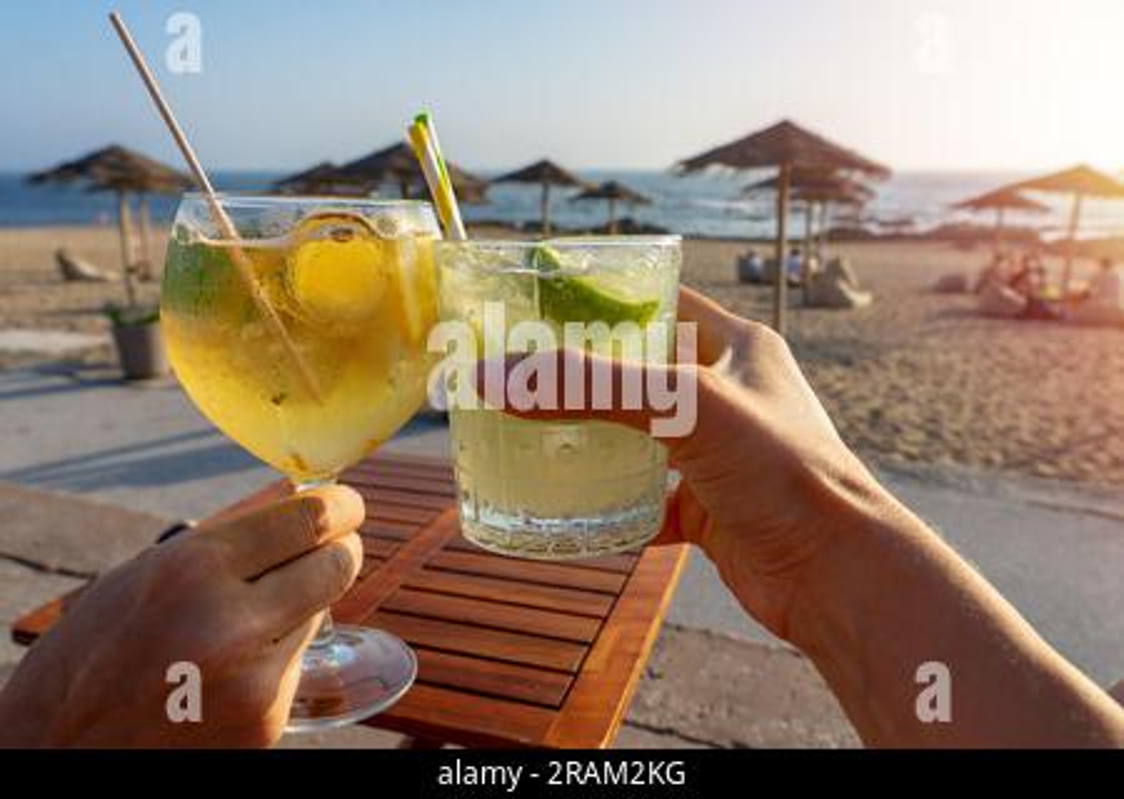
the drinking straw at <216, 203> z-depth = 447mm
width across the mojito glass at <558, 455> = 78mm
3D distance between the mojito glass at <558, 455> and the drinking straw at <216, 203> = 148mm
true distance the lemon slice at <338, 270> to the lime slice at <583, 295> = 87mm
